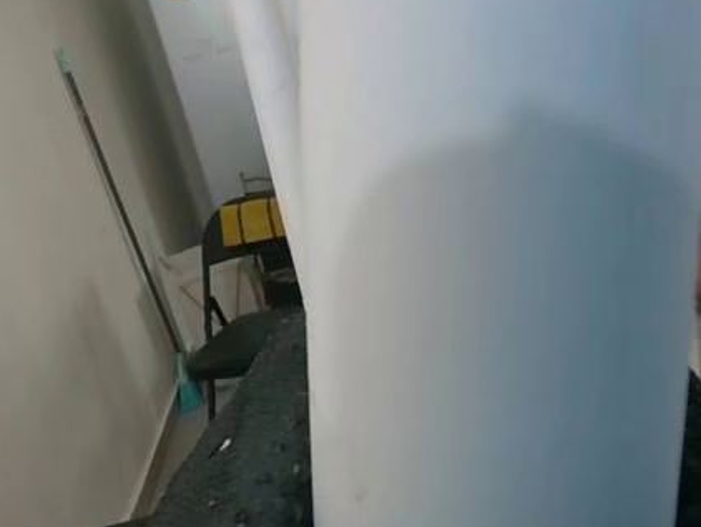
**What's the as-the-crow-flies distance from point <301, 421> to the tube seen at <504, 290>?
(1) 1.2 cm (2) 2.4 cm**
2

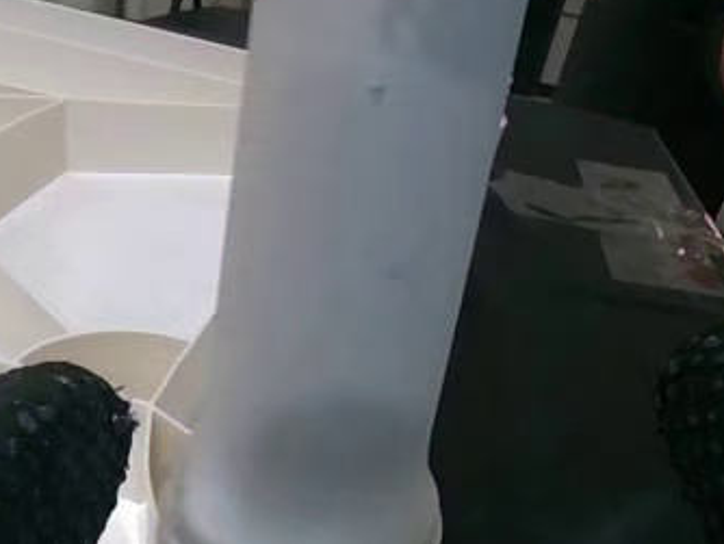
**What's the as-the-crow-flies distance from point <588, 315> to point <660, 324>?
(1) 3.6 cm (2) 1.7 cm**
1

